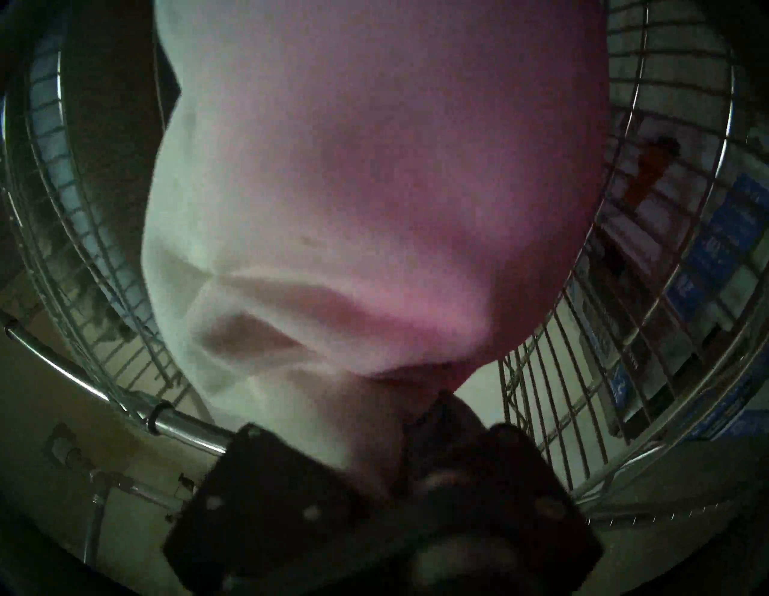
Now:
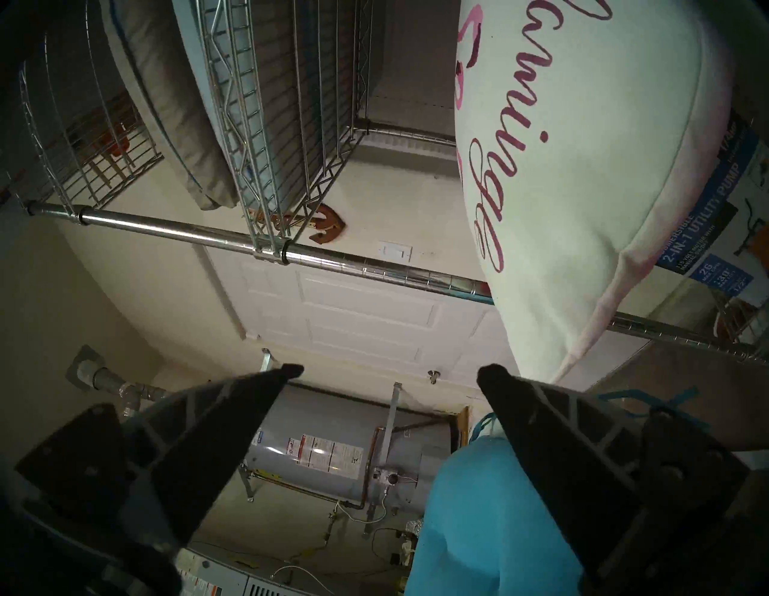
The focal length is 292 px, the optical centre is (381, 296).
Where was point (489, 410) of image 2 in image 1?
hidden
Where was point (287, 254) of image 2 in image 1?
[157, 423]
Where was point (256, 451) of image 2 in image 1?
hidden
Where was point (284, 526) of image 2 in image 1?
out of view
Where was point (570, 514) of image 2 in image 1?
on the gripper
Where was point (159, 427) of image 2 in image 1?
on the gripper
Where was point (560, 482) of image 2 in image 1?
on the gripper
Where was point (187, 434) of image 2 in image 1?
on the gripper
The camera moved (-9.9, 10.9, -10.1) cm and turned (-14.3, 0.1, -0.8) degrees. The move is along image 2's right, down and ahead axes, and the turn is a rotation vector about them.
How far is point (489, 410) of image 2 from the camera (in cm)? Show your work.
Match in image 1: hidden, so can't triangulate
Estimated depth ≈ 184.7 cm
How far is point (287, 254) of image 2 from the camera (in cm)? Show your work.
Match in image 1: (157, 423)
Lens distortion: too large to triangulate
Estimated depth ≈ 36.1 cm
